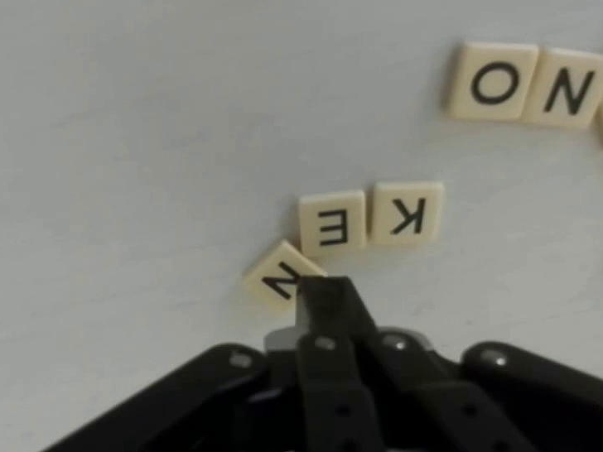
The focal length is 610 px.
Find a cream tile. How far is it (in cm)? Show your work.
Pixel: (497, 65)
Opposite edges: (453, 80), (529, 83)
Size in pixels = sqrt((529 - 453)**2 + (83 - 80)**2) = 76 px
Physical size ~ 1.9 cm
Distance from the camera = focal length * physical size / size in pixels = 610 * 1.9 / 76 = 15.2 cm
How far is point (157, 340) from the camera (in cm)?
19.9
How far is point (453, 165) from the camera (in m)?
0.168
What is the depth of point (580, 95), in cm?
15.4
